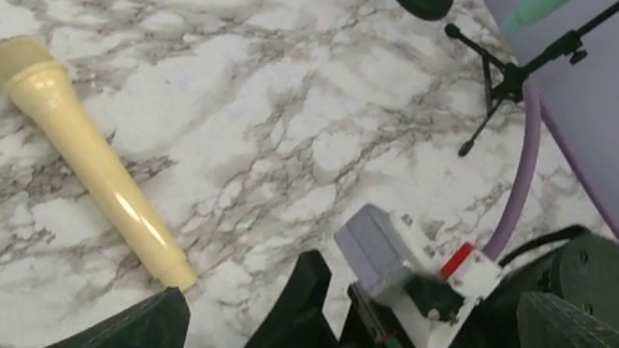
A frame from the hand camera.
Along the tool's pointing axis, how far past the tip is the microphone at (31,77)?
Approx. 28.8 centimeters.

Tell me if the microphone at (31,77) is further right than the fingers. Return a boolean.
False

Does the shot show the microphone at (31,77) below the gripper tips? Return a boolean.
False.

